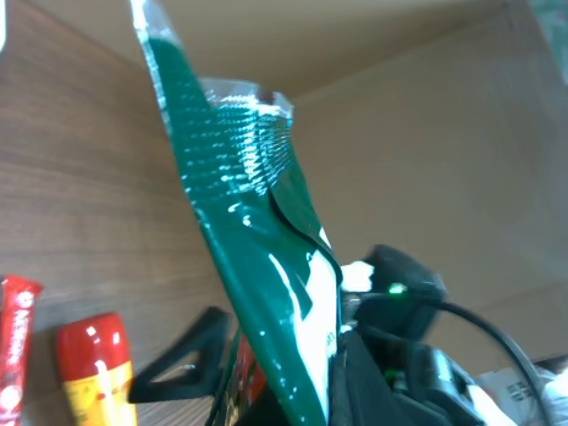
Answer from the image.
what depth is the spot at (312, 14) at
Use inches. 28 in
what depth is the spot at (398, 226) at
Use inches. 35 in
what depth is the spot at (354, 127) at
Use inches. 37 in
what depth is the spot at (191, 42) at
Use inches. 28 in
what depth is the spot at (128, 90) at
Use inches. 27 in
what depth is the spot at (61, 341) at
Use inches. 16 in
